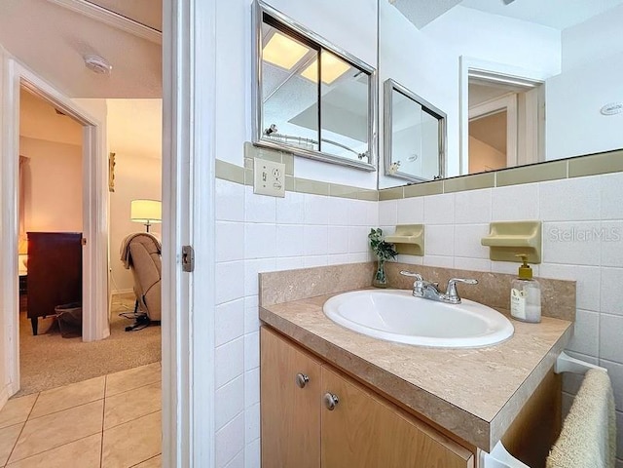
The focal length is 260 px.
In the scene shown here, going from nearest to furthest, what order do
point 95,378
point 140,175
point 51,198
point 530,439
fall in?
1. point 530,439
2. point 95,378
3. point 51,198
4. point 140,175

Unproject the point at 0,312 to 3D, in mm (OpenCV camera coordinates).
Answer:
(-1662, 419, 1412)

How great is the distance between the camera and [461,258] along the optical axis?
90 centimetres

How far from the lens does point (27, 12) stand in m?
1.17

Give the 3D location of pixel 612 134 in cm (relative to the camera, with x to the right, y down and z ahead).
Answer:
(75, -25, 66)

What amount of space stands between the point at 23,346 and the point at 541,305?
3.20 metres

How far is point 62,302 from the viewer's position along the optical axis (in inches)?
92.5

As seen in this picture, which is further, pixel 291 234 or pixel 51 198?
pixel 51 198

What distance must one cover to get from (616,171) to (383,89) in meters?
0.87

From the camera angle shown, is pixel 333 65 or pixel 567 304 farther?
pixel 333 65

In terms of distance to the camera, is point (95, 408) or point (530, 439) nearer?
point (530, 439)

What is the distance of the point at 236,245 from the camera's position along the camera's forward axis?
750 millimetres

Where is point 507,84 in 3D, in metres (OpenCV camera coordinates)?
(0.68, -0.52, 0.92)

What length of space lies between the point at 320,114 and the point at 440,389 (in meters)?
0.95

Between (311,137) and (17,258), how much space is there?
1829mm

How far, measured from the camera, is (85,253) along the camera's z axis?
2.13m

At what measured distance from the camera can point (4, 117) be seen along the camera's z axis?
55.3 inches

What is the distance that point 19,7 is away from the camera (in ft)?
3.76

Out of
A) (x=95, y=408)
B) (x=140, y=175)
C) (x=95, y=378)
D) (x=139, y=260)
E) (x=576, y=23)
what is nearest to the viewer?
(x=576, y=23)

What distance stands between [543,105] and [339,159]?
2.17 feet

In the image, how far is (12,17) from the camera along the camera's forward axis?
1.20m

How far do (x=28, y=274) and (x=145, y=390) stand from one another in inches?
64.0

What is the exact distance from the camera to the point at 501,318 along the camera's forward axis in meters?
0.65
